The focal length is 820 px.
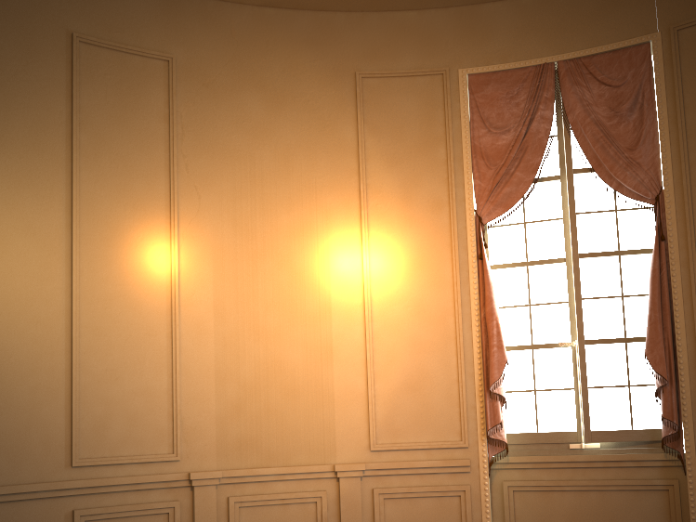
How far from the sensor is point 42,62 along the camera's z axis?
17.7 ft

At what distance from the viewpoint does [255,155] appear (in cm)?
604

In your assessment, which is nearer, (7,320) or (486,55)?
(7,320)

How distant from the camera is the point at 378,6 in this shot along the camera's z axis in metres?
6.35

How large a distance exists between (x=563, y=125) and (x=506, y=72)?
23.0 inches

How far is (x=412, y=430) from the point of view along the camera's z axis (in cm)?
581

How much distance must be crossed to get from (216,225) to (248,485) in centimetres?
182

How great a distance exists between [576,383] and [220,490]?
2.61 m

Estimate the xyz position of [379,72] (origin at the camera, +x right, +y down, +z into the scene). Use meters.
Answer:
(0.24, -1.40, 6.30)

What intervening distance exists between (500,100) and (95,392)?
11.5 feet

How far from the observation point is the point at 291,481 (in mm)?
5648

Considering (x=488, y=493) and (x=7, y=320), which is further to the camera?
(x=488, y=493)

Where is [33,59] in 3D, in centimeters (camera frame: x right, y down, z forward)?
(-199, -127, 537)

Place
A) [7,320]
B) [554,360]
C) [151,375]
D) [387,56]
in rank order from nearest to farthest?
1. [7,320]
2. [151,375]
3. [554,360]
4. [387,56]

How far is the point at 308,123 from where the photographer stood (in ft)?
20.3

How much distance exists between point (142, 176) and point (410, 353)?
7.33 feet

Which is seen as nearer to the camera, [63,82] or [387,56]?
[63,82]

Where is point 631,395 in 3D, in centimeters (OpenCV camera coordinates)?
(197, 93, 564)

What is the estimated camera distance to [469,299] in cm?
595

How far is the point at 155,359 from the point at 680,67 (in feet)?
13.3

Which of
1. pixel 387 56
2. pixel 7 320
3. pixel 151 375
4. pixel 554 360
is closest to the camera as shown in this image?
pixel 7 320

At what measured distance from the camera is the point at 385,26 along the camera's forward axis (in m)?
6.40

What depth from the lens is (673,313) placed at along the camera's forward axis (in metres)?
5.47
